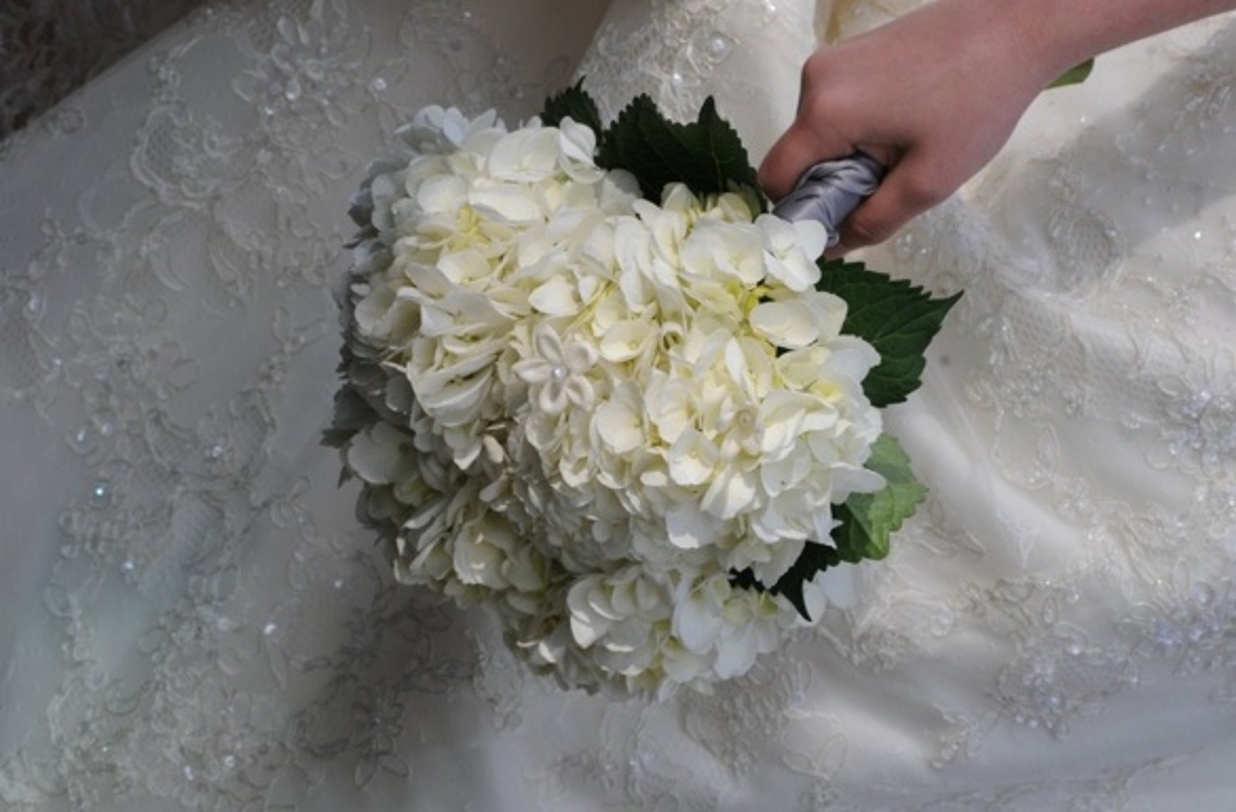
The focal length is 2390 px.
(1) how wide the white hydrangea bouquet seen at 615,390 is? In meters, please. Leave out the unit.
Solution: 0.226
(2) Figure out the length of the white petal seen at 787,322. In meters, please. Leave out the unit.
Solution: 0.024
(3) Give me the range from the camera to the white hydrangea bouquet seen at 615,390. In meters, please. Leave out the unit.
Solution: 0.838
